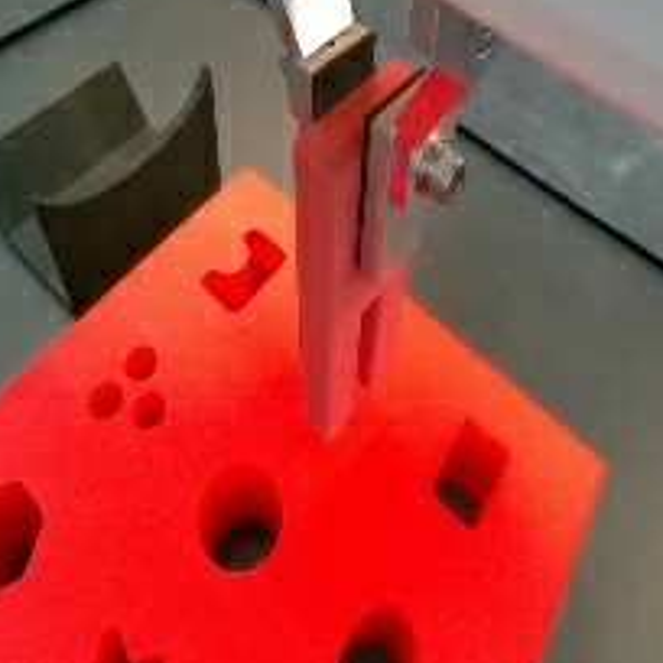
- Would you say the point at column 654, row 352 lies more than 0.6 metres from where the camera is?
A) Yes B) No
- B
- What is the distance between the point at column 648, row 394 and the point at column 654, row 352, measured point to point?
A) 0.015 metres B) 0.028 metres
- B
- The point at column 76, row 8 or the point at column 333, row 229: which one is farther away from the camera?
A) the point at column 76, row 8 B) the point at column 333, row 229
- A
